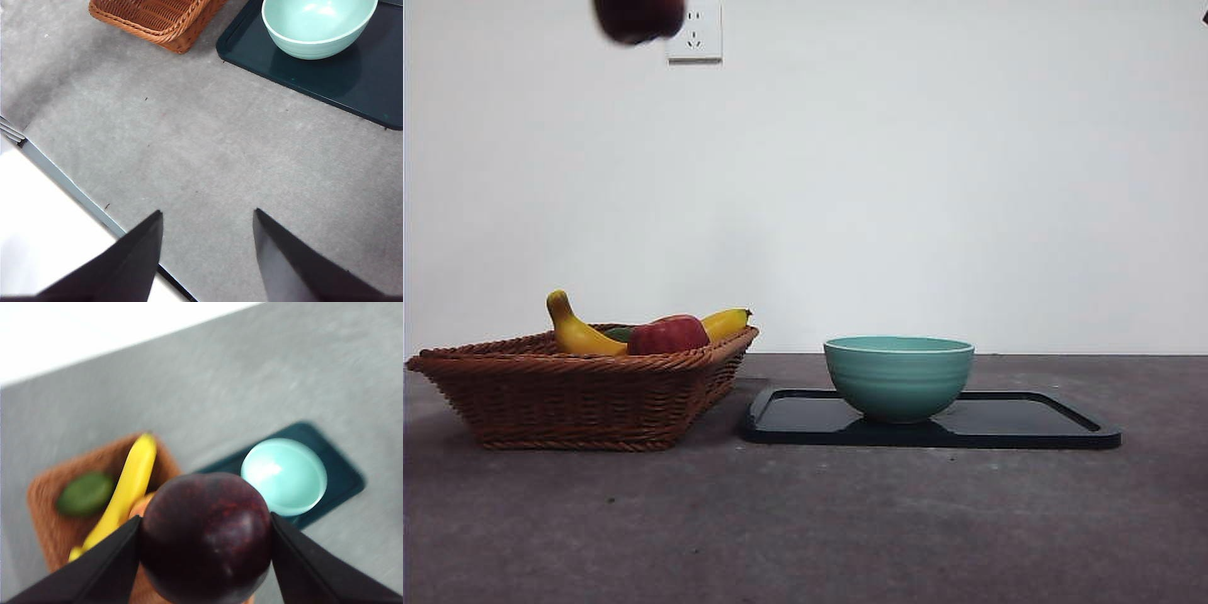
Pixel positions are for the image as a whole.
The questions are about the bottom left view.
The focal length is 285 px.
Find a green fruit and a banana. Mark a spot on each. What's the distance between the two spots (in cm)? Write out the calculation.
Green fruit: at (84, 492), depth ~ 39.1 cm
Banana: at (126, 488), depth ~ 39.2 cm
Offset in the image plane ~ 5.6 cm
Depth offset = 39.2 - 39.1 = 0.1 cm
Distance = sqrt(offset in the image plane**2 + depth offset**2) = sqrt(5.6**2 + 0.1**2) = 5.6 cm
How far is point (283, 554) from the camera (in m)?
0.100
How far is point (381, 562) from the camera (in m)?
0.422
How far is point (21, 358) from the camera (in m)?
0.537
